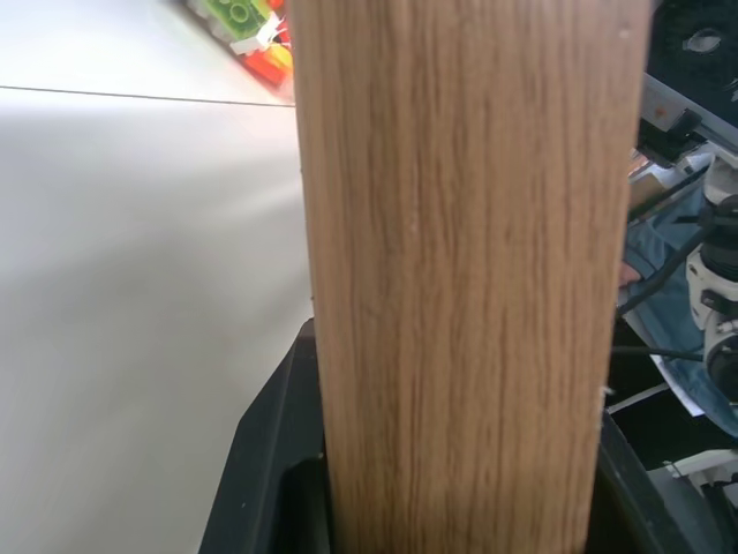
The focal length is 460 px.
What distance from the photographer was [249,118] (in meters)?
0.330

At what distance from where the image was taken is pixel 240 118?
12.65 inches

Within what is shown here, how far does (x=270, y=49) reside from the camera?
1.219 ft

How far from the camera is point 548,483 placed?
58 mm

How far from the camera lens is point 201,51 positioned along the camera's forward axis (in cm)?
32.9

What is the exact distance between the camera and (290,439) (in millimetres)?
63

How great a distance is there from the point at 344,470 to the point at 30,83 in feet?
0.784

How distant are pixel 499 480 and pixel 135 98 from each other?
0.901ft

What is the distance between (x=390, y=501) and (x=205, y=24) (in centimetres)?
39.6

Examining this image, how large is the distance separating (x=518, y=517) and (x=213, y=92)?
0.327m

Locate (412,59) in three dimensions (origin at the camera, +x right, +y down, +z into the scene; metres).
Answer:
(0.005, -0.024, 0.049)

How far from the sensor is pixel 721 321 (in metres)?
0.318

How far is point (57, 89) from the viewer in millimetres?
214

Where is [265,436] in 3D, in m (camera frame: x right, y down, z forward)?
(-0.015, 0.023, 0.065)

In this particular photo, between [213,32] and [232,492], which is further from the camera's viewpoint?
[213,32]

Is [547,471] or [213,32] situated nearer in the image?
[547,471]

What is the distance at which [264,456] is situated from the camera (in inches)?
2.42

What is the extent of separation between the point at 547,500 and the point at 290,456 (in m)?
0.034

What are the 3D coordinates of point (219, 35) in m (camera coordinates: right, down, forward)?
(-0.117, -0.192, 0.354)

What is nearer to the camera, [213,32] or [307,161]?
[307,161]
